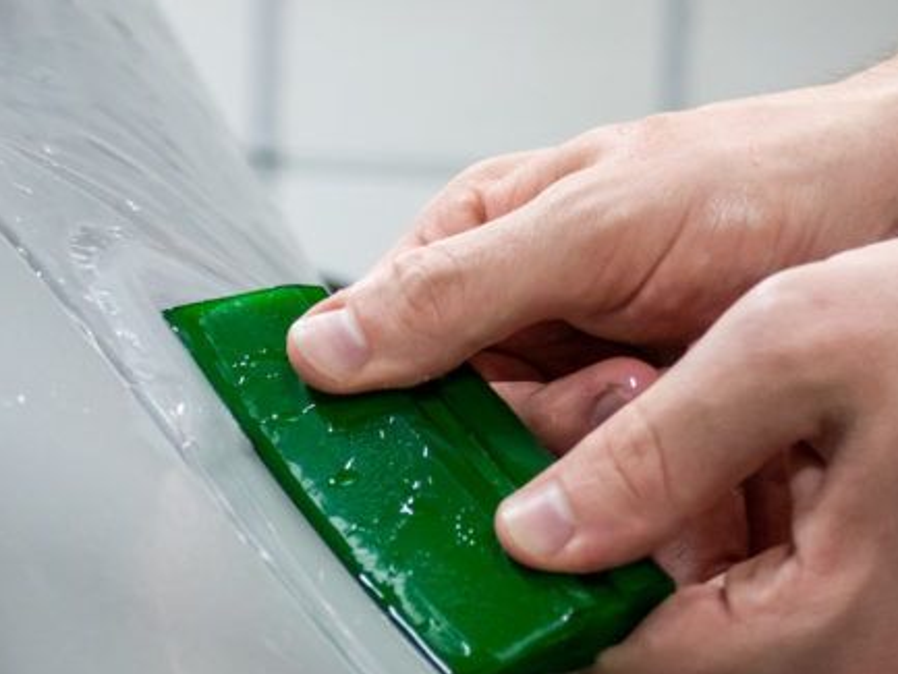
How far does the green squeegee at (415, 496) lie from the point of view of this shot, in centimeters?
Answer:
45.0 cm
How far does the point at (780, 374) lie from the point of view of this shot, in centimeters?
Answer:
44.0 cm
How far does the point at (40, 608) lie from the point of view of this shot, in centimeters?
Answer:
38.1 cm
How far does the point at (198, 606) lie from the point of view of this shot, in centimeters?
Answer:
39.6 cm
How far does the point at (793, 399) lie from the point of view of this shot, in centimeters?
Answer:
44.1 cm
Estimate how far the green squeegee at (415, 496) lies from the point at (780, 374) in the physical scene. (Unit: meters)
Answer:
0.073 m
